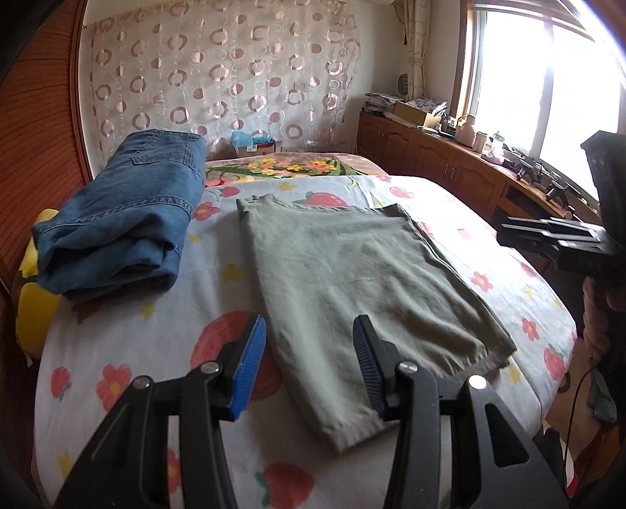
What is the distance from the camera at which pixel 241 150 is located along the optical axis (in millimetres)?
1659

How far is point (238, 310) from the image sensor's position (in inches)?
7.78

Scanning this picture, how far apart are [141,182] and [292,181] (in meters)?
0.265

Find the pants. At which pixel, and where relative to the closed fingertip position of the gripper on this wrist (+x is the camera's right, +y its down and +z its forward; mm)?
[352,269], offset (43, -25, 115)

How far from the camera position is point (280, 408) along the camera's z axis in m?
0.138

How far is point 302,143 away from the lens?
1.956 metres

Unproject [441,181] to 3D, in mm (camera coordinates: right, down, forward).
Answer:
(878, -532, 1384)

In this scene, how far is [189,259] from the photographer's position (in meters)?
0.239

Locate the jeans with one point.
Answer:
[125, 211]

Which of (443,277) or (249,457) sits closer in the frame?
(249,457)

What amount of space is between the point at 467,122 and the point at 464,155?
1.273 feet

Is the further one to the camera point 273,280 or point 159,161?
point 159,161

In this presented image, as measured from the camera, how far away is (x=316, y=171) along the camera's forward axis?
1209 millimetres

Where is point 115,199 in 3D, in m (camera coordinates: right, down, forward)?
(-0.188, -0.058, 0.169)

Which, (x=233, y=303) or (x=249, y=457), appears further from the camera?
(x=233, y=303)

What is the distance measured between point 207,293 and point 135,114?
200.6cm

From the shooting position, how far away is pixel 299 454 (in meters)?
0.114

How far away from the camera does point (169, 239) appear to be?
176mm

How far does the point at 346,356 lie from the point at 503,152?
176.5 centimetres
